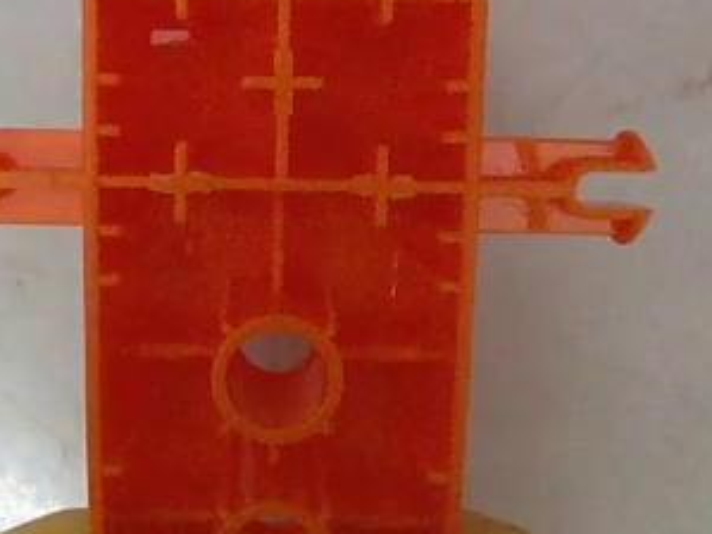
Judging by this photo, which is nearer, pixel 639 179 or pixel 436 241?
pixel 436 241

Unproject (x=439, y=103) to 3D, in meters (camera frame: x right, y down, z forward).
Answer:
(0.006, -0.013, 0.074)

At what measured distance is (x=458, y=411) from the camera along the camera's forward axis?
0.249 feet

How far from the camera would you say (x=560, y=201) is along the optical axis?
0.081 meters

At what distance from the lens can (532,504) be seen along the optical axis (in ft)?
0.379

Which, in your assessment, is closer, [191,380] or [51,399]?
[191,380]

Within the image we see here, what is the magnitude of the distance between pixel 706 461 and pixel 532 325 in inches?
1.02

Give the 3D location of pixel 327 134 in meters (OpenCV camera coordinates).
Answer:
(-0.002, -0.011, 0.075)

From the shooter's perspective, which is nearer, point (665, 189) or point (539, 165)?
point (539, 165)

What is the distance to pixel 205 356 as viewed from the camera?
0.246ft

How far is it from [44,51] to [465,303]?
6.2 cm

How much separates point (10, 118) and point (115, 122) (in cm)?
4.3

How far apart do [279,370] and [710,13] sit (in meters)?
0.063

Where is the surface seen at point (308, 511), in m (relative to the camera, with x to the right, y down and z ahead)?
(-0.004, 0.019, 0.074)

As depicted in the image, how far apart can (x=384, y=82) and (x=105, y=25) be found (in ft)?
0.073

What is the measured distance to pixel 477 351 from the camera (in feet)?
0.368

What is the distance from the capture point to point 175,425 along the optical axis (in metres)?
0.076

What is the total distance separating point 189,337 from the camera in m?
0.075

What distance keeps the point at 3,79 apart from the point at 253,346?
0.168 ft

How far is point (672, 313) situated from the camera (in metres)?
0.111

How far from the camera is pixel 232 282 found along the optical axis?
7.5 cm
